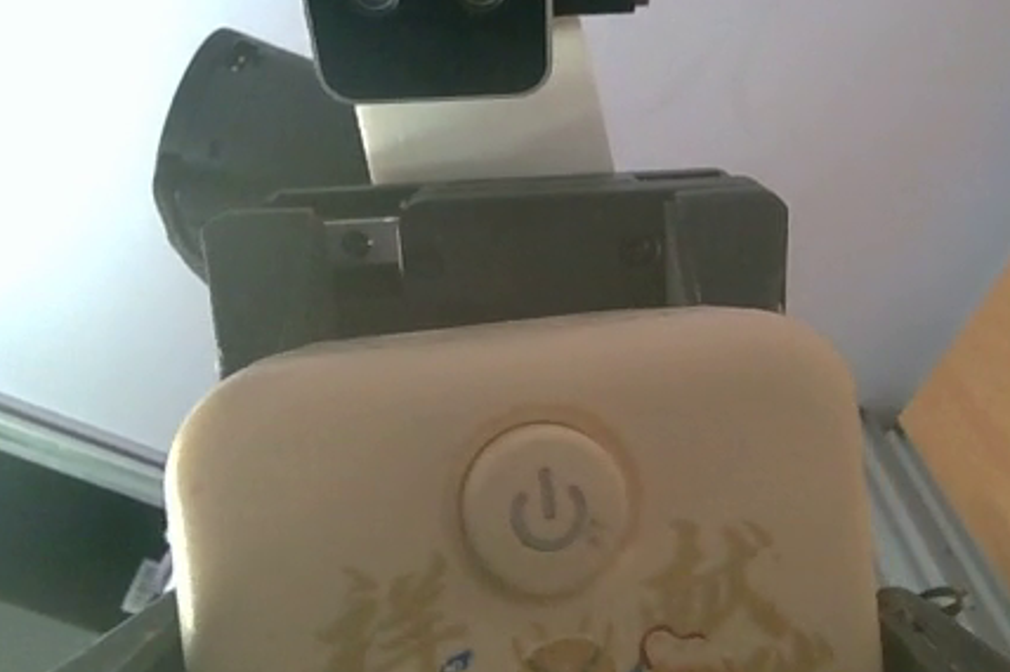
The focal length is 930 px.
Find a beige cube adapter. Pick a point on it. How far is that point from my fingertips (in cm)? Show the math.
Where the fingertips would meet: at (549, 633), depth: about 9.5 cm
Beige cube adapter: at (527, 583), depth: about 7.7 cm
Ahead = object depth - fingertip depth = 7.7 - 9.5 = -1.8 cm
Right of the fingertips: about -0.2 cm
Down from the fingertips: about -1.1 cm
Straight-line distance = sqrt(ahead^2 + right^2 + down^2) = sqrt((-1.8)^2 + (-0.2)^2 + (-1.1)^2) = 2.1 cm
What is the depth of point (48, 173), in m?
0.67
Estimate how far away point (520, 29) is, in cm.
16.0
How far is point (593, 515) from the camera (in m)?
0.08
